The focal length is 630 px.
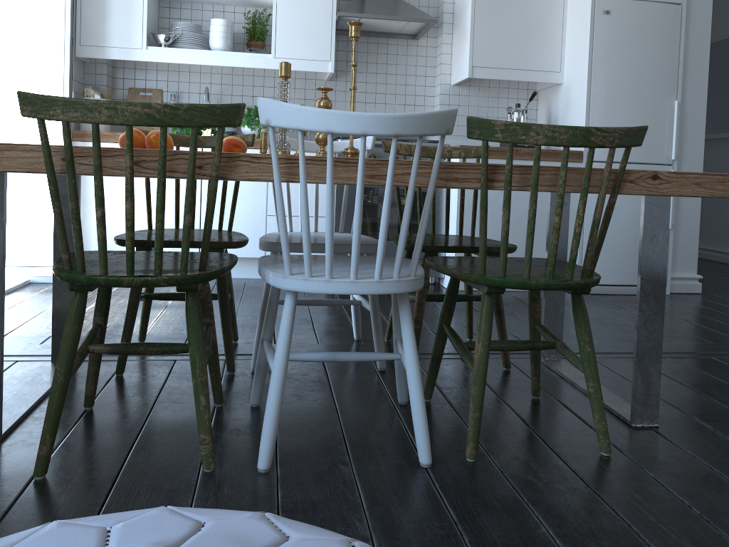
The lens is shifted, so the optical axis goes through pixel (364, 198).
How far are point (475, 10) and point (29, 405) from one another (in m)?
3.33

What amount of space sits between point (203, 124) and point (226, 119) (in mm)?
51

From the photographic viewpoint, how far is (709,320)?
10.6ft

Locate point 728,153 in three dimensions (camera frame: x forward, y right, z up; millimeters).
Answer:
(5744, 3337, 414)

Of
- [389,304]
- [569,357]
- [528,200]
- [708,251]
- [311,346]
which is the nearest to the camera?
[569,357]

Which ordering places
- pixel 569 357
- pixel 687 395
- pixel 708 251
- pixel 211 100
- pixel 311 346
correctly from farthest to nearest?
pixel 708 251, pixel 211 100, pixel 311 346, pixel 687 395, pixel 569 357

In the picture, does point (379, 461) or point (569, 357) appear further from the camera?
point (569, 357)

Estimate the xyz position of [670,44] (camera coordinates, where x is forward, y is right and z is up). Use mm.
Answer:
(3865, 1890, 950)

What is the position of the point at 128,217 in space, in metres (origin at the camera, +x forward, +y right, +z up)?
(1.33, -0.50, -0.04)

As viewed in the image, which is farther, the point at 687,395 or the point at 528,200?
the point at 528,200

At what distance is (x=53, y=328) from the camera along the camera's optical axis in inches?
82.4

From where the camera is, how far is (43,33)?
12.4m

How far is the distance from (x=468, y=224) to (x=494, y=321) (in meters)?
0.84

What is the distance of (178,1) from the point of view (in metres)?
4.23

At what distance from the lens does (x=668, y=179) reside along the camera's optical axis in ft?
5.19

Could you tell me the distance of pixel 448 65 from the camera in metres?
4.39

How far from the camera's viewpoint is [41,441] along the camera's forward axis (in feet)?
4.44

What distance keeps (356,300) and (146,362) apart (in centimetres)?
77

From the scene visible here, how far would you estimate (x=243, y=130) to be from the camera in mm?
4016

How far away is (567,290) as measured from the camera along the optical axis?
1.52 meters

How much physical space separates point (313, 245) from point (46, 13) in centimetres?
1266

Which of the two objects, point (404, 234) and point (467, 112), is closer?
point (404, 234)

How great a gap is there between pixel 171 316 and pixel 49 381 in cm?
96
